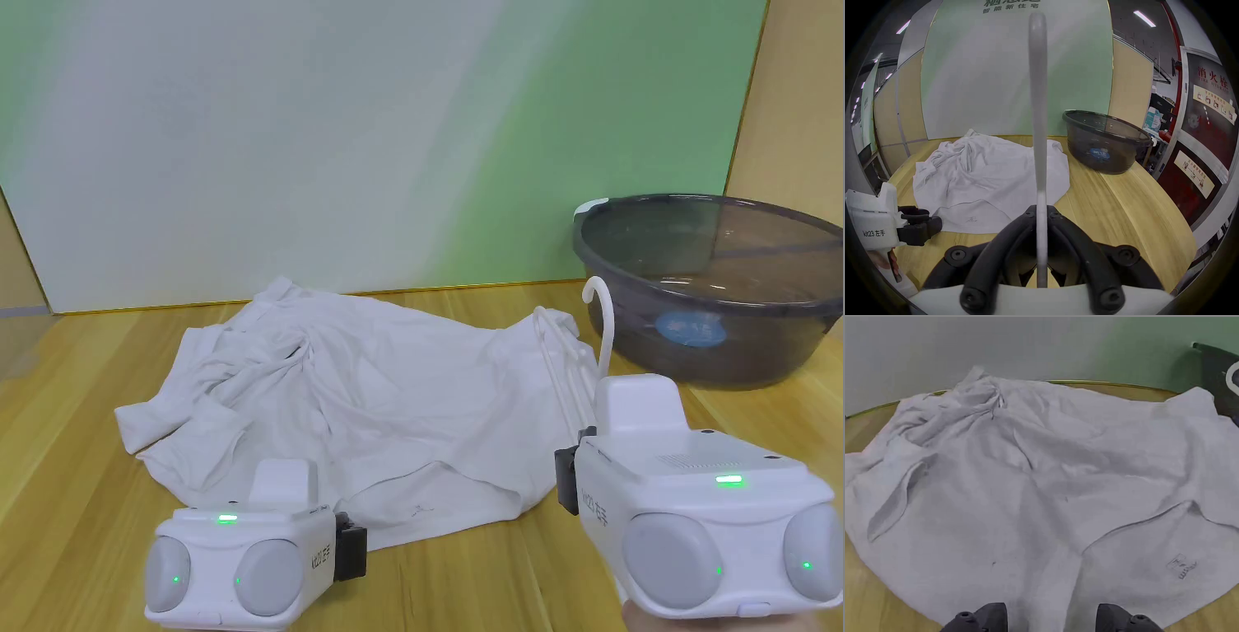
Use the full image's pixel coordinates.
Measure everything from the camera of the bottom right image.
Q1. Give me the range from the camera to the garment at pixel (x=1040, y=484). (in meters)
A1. The depth is 0.188 meters.

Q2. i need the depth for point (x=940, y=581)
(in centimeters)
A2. Depth: 12.0 centimeters.

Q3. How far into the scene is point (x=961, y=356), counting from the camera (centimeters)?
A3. The depth is 44.6 centimeters.

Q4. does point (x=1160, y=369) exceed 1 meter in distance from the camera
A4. no

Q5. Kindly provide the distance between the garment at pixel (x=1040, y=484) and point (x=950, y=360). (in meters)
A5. About 0.429 meters, straight-line.

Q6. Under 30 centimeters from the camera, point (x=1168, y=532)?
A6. yes

